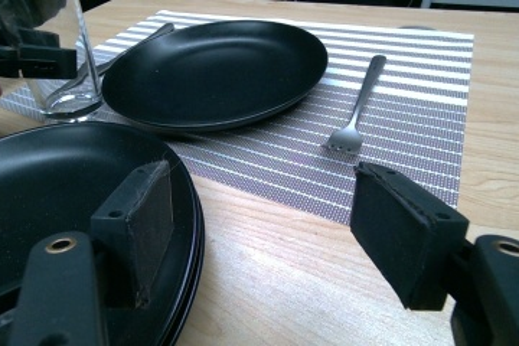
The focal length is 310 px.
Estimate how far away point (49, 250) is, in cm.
6.5
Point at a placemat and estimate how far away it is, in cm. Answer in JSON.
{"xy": [267, 157], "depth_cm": 23.2}
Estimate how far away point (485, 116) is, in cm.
23.9
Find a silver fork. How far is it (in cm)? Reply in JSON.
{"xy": [345, 140], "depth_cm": 23.1}
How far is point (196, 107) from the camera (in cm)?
27.7
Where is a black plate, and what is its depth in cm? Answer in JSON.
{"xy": [219, 74], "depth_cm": 31.6}
